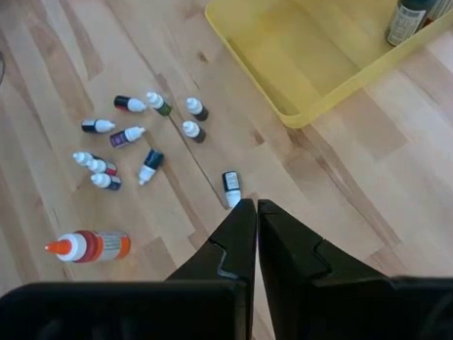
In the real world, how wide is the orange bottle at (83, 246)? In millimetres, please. roughly 32 millimetres
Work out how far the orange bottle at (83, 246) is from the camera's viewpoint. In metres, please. Approximately 0.327 metres.
